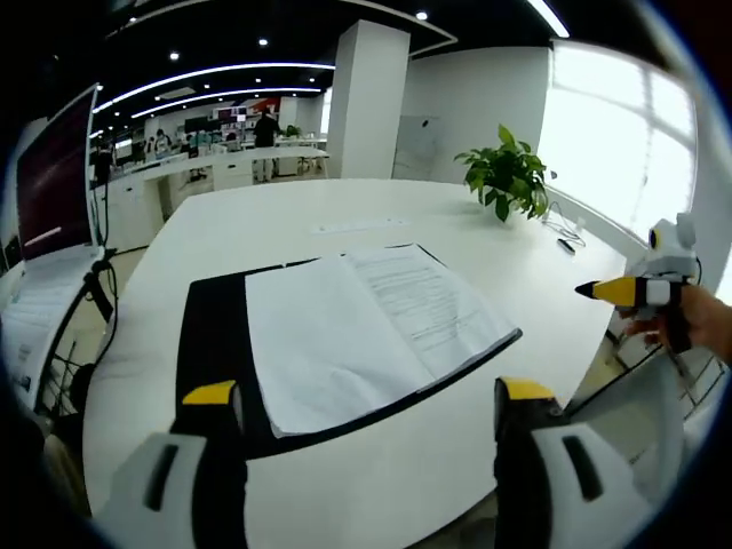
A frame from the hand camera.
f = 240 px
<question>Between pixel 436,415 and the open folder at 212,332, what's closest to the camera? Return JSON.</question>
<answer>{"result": "pixel 436,415"}</answer>
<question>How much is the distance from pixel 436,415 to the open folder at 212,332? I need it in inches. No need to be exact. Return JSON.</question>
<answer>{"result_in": 12}</answer>
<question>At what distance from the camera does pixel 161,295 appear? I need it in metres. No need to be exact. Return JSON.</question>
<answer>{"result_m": 0.31}</answer>
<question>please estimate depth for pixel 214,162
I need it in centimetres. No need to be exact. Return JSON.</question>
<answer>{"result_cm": 176}</answer>
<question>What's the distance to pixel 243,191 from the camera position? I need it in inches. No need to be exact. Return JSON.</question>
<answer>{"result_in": 34}</answer>
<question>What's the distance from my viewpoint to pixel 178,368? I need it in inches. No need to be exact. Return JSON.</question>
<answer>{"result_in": 8}</answer>
